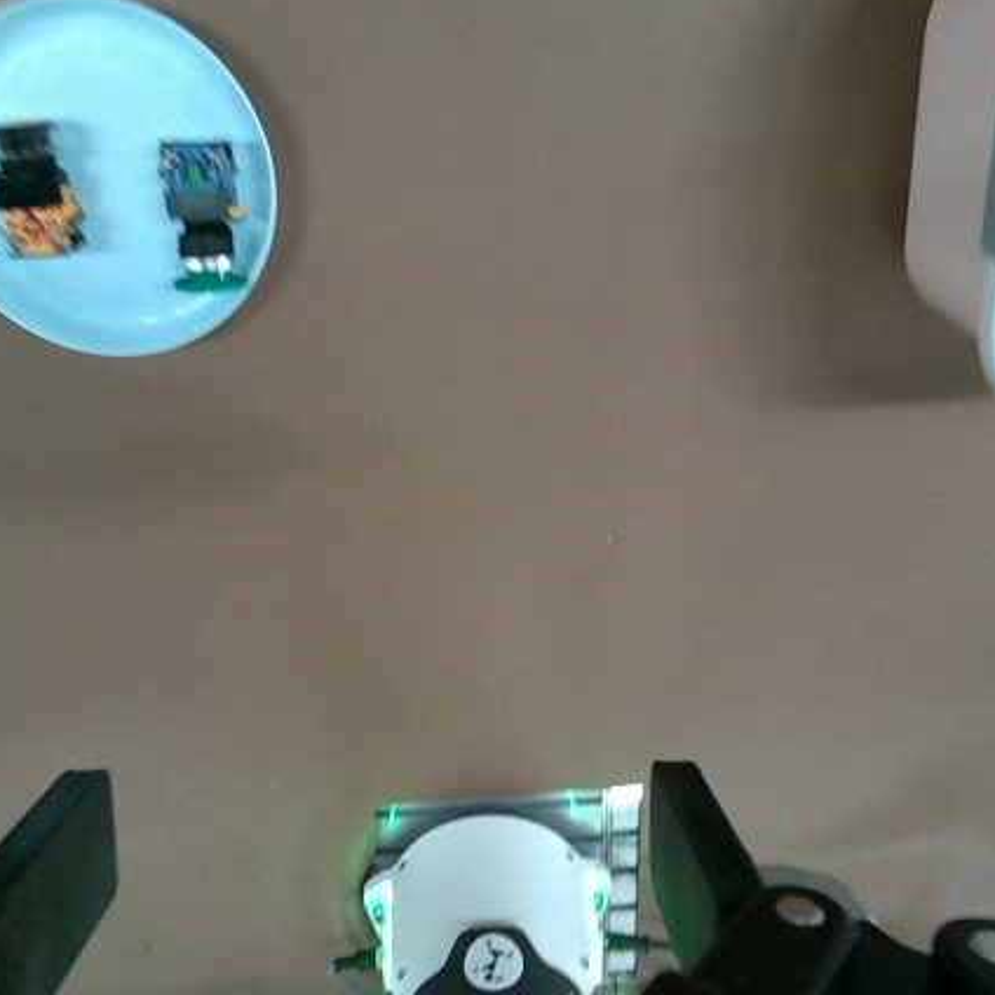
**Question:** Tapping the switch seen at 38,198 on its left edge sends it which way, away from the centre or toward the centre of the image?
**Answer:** toward the centre

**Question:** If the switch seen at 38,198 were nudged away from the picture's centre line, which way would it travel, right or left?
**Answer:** left

